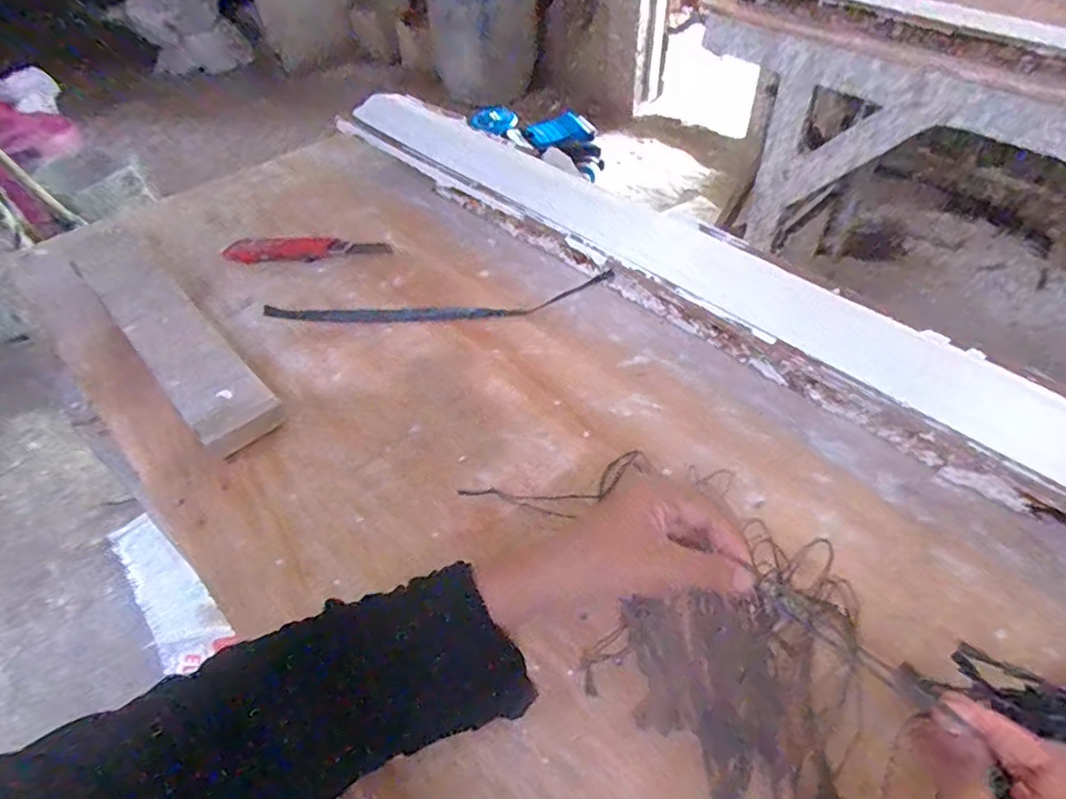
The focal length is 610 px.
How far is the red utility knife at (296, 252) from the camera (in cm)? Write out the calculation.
Opposite edges: (221, 252), (392, 247)
Physical size across the line of sight ≈ 19.2 cm
Apparent size = √((392 - 221)² + (252 - 247)²) = 171 px
Depth = focal length · physical size / apparent size = 610 · 19.2 / 171 = 68.5 cm
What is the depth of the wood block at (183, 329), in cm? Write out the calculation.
Opposite edges: (74, 232), (257, 440)
Physical size across the line of sight ≈ 26.8 cm
Apparent size = √((257 - 74)² + (440 - 232)²) = 277 px
Depth = focal length · physical size / apparent size = 610 · 26.8 / 277 = 59.0 cm
